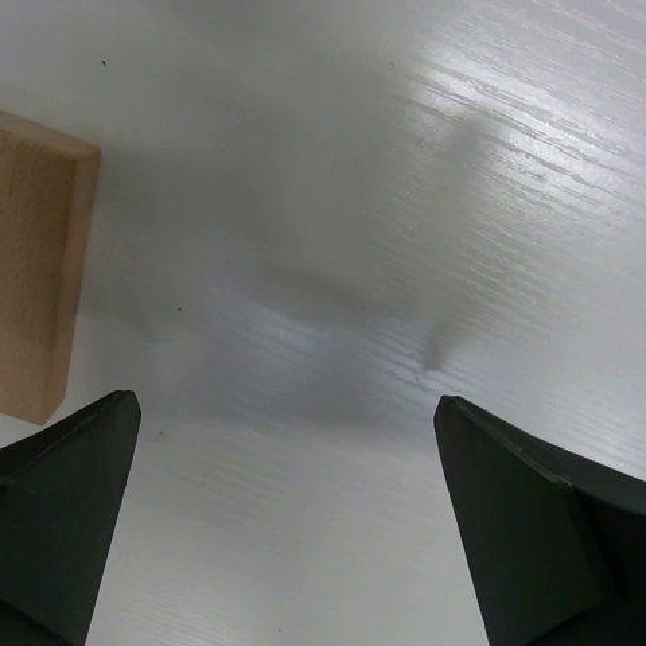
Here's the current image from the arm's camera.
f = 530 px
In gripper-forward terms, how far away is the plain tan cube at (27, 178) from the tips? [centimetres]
3.3 cm more.
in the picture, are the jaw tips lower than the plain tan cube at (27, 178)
Yes.
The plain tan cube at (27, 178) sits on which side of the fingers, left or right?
Left, judging by the image.
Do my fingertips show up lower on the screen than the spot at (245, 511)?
No.
